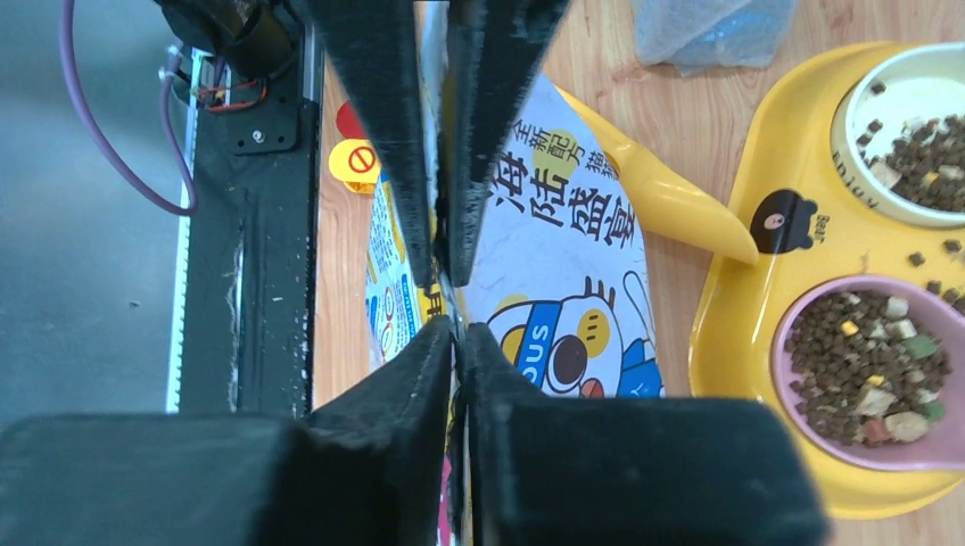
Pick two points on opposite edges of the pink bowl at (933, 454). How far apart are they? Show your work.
Actual size ≈ 12.6 cm
Opposite edges: (868, 275), (868, 466)
Size in pixels = 466 − 275 = 191 px
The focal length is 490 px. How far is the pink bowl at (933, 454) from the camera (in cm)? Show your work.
Depth = focal length × actual size ÷ size in pixels = 490 × 12.6 ÷ 191 = 32.3 cm
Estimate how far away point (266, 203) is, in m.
0.451
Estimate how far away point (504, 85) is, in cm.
9.3
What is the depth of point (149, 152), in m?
0.475
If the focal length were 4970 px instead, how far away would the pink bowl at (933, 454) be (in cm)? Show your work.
Depth = focal length × actual size ÷ size in pixels = 4970 × 12.6 ÷ 191 = 327.9 cm
